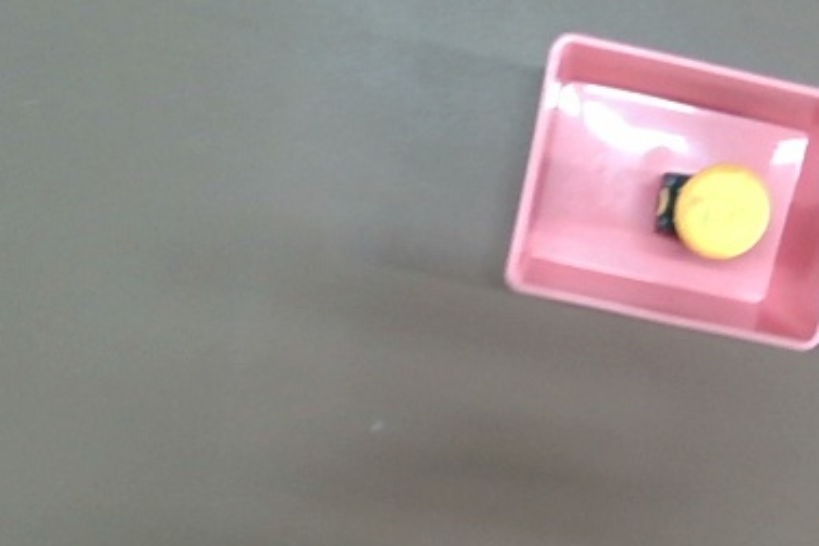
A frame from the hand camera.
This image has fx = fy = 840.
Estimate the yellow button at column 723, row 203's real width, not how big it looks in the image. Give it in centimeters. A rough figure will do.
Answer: Something like 4 cm.
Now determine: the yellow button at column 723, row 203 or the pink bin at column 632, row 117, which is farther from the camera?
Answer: The pink bin is further away.
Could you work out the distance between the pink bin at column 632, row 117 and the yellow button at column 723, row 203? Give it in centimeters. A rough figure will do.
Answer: Somewhere around 9 cm.
